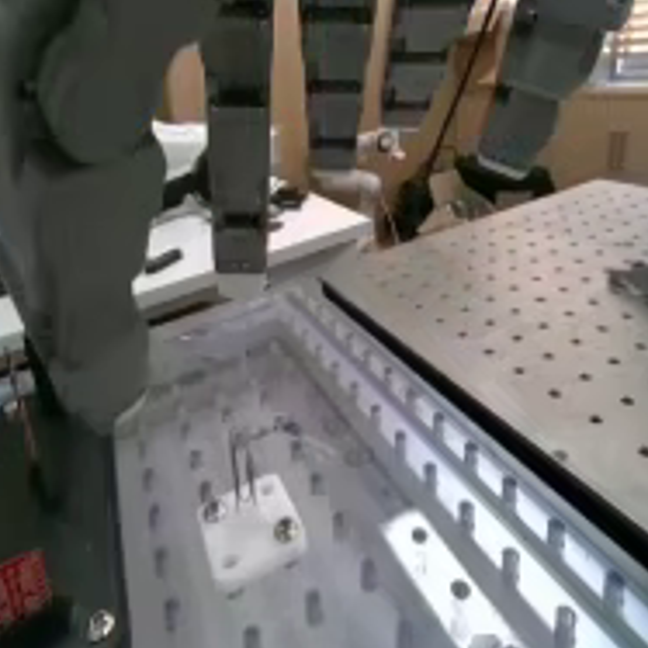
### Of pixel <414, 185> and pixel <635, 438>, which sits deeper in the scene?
pixel <414, 185>

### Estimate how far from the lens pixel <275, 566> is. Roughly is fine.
20 cm

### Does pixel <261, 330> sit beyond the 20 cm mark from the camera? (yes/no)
yes

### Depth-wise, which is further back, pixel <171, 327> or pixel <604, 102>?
pixel <604, 102>

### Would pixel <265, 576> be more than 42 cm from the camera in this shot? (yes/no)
no

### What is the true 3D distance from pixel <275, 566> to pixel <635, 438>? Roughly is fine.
18 cm

